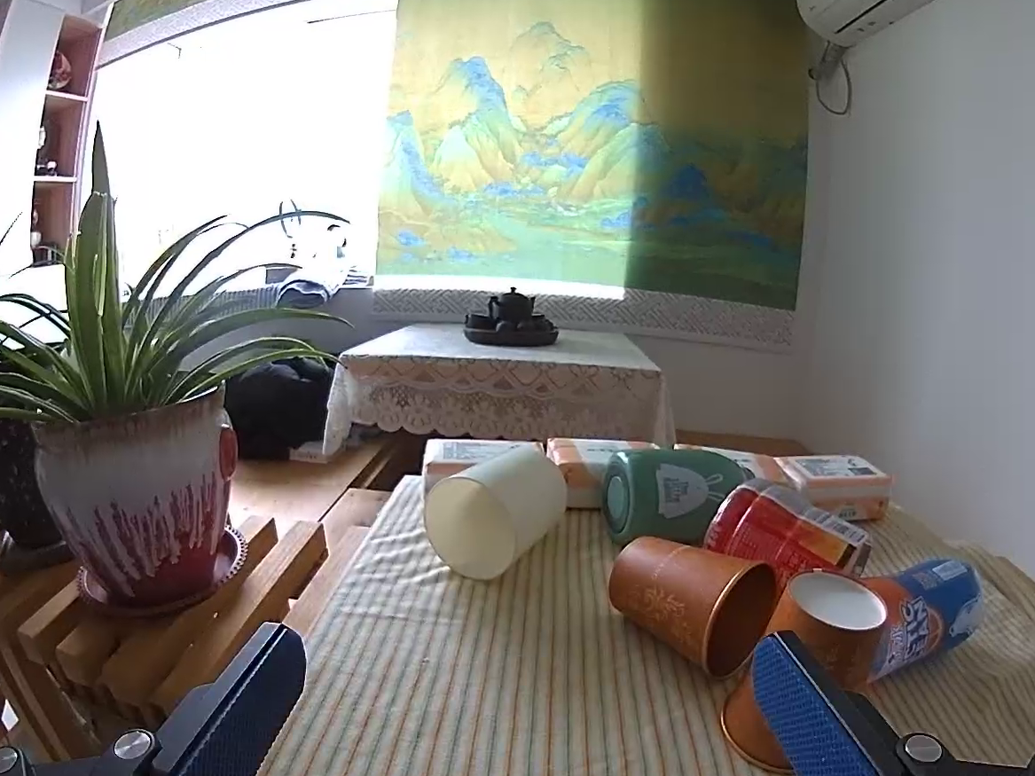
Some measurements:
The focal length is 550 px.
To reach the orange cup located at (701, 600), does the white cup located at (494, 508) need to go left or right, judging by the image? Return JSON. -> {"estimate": "right"}
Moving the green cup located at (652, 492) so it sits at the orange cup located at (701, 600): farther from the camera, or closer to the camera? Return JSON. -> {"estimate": "closer"}
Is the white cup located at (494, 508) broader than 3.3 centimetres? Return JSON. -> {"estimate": true}
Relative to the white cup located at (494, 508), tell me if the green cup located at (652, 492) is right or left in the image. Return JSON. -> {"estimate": "right"}
